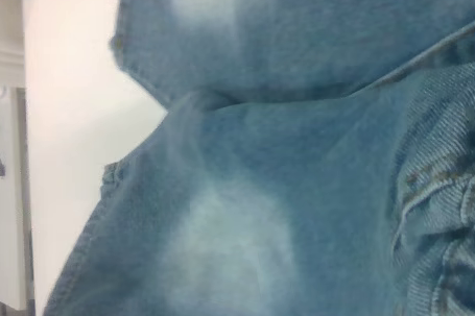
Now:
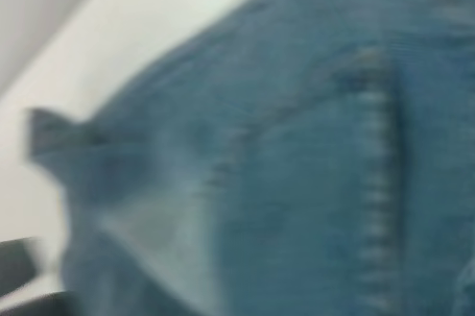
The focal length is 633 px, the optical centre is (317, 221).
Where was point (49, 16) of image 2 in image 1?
out of view
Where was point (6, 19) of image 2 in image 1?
out of view
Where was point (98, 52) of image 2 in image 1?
out of view
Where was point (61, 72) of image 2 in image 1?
out of view
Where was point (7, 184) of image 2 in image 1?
out of view
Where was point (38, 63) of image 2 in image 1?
out of view
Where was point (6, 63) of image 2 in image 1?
out of view
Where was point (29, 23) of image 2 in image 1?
out of view
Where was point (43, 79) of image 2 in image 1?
out of view
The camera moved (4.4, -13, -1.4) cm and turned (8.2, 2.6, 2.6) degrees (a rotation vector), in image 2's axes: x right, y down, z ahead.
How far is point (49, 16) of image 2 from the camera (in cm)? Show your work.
Same point in image 1: out of view, so can't triangulate
Estimated depth ≈ 56.3 cm
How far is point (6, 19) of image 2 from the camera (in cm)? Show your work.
Same point in image 1: out of view, so can't triangulate
Estimated depth ≈ 60.4 cm
